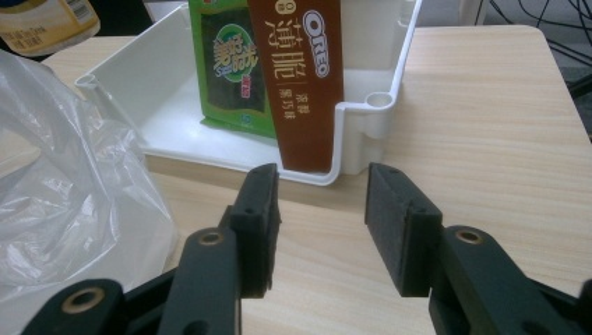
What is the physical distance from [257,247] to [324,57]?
5.80 inches

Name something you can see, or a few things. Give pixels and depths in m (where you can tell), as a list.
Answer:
- brown Oreo box [300, 77]: 0.200 m
- crumpled clear plastic bag [63, 210]
- green snack packet [231, 63]: 0.287 m

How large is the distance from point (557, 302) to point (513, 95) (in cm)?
29.5

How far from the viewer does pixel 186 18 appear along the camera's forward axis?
1.286 feet

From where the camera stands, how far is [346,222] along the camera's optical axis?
22.8 cm

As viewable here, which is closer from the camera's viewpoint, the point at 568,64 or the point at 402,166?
the point at 402,166

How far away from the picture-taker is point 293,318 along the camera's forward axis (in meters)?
0.19

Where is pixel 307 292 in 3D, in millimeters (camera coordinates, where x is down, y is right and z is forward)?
(82, 8, 198)

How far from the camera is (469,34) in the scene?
1.243 ft

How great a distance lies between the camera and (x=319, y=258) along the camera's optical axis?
0.21 meters

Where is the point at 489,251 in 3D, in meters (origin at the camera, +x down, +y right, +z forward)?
(0.018, 0.040, 0.063)

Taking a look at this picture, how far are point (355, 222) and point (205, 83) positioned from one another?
0.21 meters

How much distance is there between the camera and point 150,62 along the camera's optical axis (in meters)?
0.35

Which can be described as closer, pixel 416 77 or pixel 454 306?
pixel 454 306

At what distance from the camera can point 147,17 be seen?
1.27m

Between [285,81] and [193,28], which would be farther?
[193,28]

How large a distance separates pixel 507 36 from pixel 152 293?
45.0cm

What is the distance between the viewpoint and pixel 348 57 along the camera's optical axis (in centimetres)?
36.0
